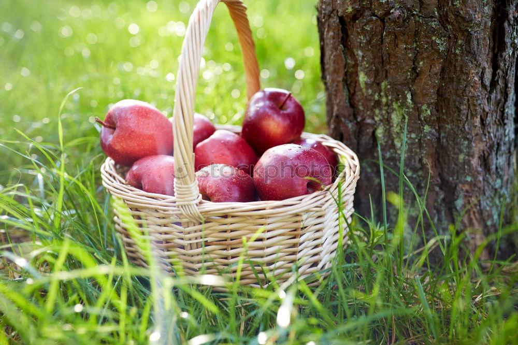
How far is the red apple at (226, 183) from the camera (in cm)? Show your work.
Edge pixels: (197, 183), (253, 183)
Actual size: about 5.9 cm
Apparent size = 253 - 197 = 56 px
Focal length: about 870 px
Distance from the camera = focal length * actual size / apparent size = 870 * 5.9 / 56 = 91.7 cm
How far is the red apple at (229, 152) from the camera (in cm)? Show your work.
Edge pixels: (194, 152), (255, 153)
Actual size: about 6.8 cm
Apparent size = sqrt((255 - 194)^2 + (153 - 152)^2) = 61 px
Distance from the camera = focal length * actual size / apparent size = 870 * 6.8 / 61 = 97.0 cm
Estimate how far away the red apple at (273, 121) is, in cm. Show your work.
Edge pixels: (262, 89), (262, 153)
Actual size: about 7.2 cm
Apparent size = 153 - 89 = 64 px
Distance from the camera = focal length * actual size / apparent size = 870 * 7.2 / 64 = 97.9 cm
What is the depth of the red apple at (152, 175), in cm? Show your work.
Edge pixels: (125, 176), (174, 176)
Actual size: about 5.1 cm
Apparent size = 174 - 125 = 49 px
Distance from the camera = focal length * actual size / apparent size = 870 * 5.1 / 49 = 90.6 cm
